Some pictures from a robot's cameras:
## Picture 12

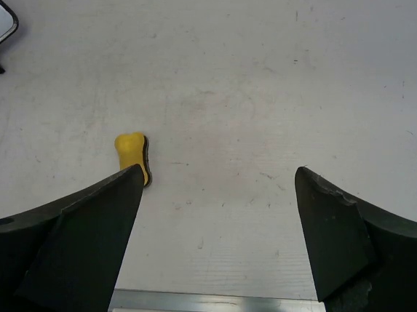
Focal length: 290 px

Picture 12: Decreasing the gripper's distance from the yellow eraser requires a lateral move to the left.
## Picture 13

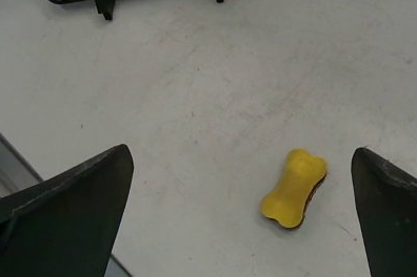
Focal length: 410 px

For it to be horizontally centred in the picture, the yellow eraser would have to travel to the left.
